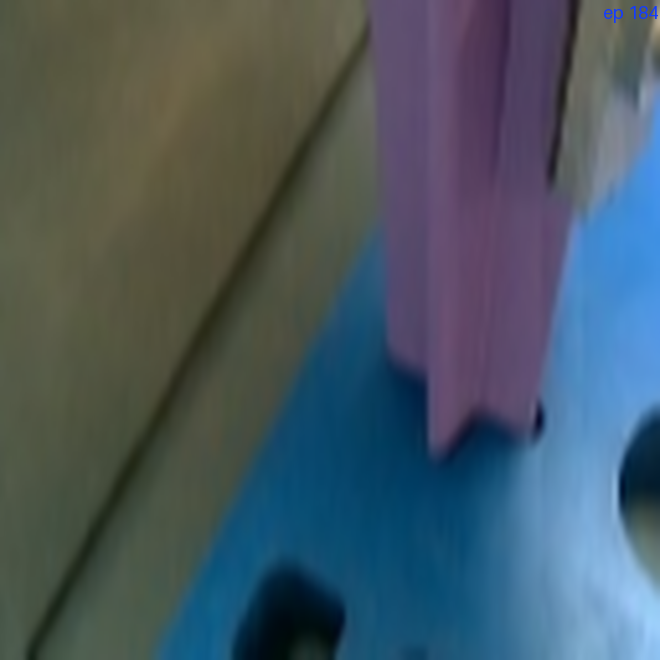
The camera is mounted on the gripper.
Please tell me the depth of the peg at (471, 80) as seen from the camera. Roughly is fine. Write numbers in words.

thirteen centimetres

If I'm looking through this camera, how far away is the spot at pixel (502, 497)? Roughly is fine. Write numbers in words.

twenty-one centimetres

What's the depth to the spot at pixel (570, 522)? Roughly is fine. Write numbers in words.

twenty centimetres

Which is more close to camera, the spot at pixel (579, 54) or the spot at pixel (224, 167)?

the spot at pixel (579, 54)

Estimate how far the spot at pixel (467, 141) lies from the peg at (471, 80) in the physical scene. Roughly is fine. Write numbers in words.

one centimetre

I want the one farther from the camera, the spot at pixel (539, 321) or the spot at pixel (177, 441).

the spot at pixel (177, 441)

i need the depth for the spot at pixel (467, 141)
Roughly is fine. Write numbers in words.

fourteen centimetres

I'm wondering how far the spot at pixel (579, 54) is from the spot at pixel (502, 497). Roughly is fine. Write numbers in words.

twelve centimetres

